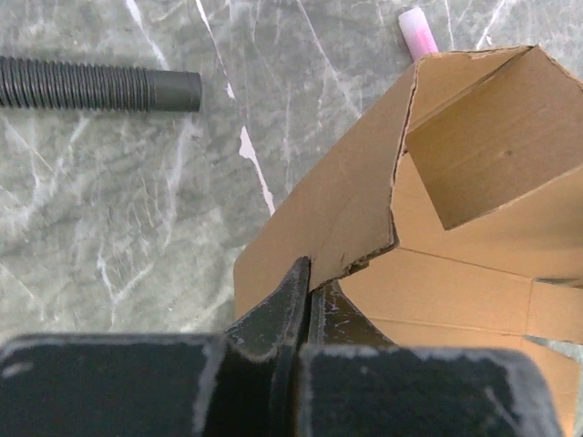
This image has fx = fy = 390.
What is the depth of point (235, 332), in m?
0.080
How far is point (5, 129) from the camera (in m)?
0.202
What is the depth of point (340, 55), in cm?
29.5
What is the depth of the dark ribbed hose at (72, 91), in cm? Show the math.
Real span ≈ 2.2 cm
Edge pixels: (71, 108), (74, 65)
Span in the image = √((74 - 71)² + (108 - 65)²) = 43 px
Distance from the camera = focal length · real span / span in the image = 390 · 2.2 / 43 = 20.0 cm
